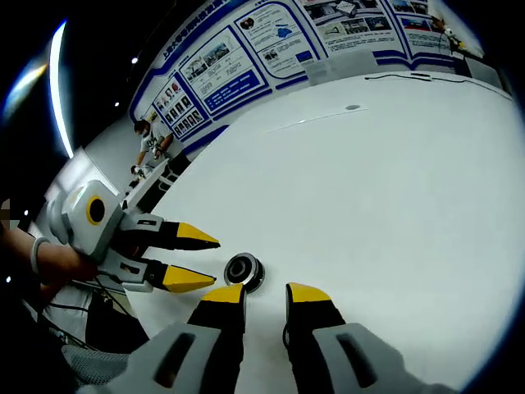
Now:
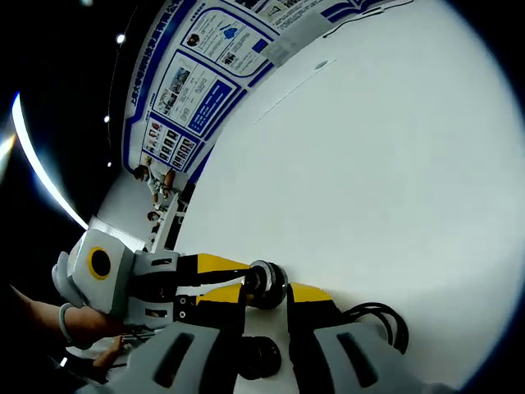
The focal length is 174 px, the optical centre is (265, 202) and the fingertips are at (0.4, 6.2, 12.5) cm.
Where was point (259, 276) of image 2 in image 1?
[245, 265]
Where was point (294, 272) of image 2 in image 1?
[271, 270]
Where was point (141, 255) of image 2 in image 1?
[129, 213]
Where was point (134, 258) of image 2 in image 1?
[123, 214]
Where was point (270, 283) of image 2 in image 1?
[253, 274]
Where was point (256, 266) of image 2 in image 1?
[244, 257]
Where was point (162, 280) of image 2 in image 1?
[143, 238]
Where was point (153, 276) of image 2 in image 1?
[136, 232]
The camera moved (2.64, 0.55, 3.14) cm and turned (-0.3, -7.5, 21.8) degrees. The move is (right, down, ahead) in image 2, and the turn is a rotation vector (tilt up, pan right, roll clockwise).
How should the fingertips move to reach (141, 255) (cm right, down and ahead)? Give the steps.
Match in image 1: (129, 213)
Lens distortion: too large to triangulate
Depth: about 14.3 cm
Right of the camera: about -13.1 cm
Down from the camera: about 5.5 cm
From the fingertips = (right, down, depth) - fingertips = (-13.1, 5.5, 14.3) - (0.4, 6.2, 12.5) = (-13.5, -0.7, 1.8) cm
Between the fingers? no
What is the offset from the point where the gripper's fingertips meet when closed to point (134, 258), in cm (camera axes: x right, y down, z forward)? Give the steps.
Match in image 1: (123, 214)
Lens distortion: too large to triangulate
Depth: about 13.7 cm
Right of the camera: about -13.7 cm
Down from the camera: about 5.8 cm
From the fingertips = (right, down, depth) - fingertips = (-13.7, 5.8, 13.7) - (0.4, 6.2, 12.5) = (-14.1, -0.4, 1.2) cm
Between the fingers? no
